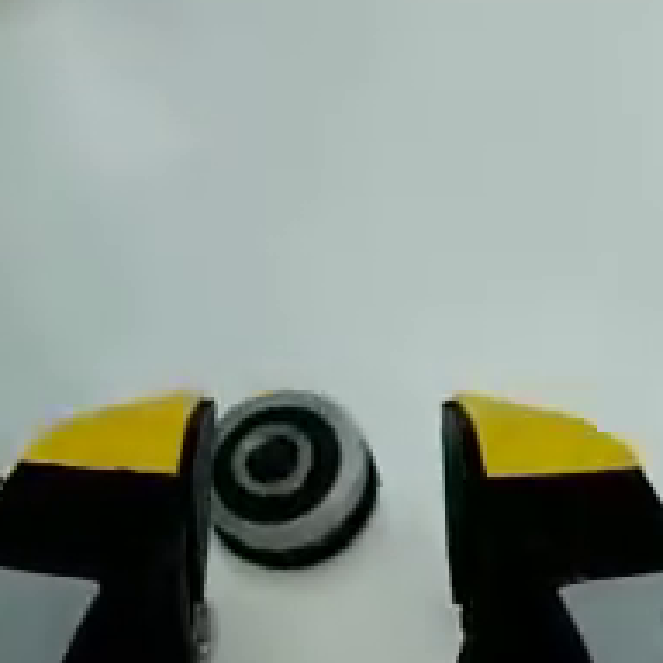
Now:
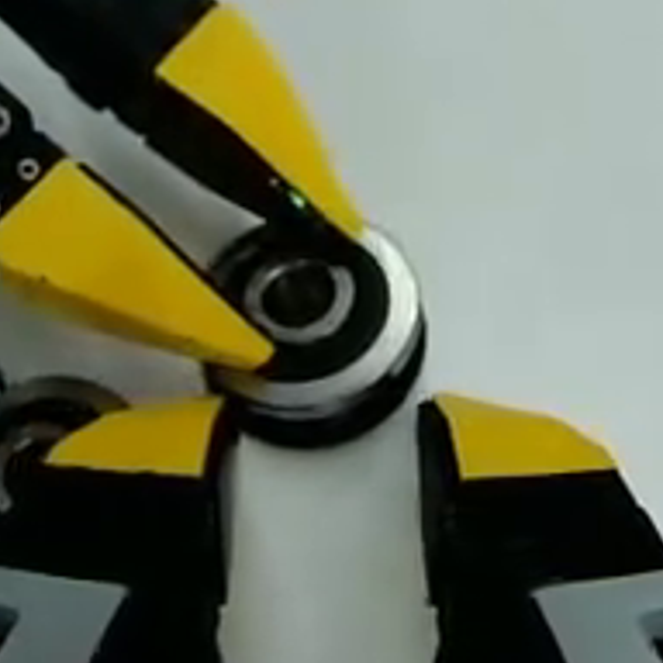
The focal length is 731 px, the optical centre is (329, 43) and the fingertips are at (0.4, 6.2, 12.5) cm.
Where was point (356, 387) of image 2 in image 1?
[324, 523]
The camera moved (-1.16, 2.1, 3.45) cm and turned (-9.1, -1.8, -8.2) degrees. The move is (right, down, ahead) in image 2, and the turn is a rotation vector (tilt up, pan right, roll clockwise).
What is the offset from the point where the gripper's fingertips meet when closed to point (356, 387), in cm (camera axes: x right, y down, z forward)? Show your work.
Match in image 1: (324, 523)
Lens distortion: too large to triangulate
Estimated depth ≈ 11.0 cm
Right of the camera ≈ 0.4 cm
Down from the camera ≈ 5.6 cm
From the fingertips = (right, down, depth) − fingertips = (0.4, 5.6, 11.0) − (0.4, 6.2, 12.5) = (0.0, -0.6, -1.5) cm
Would closing now pinch that exact spot? yes
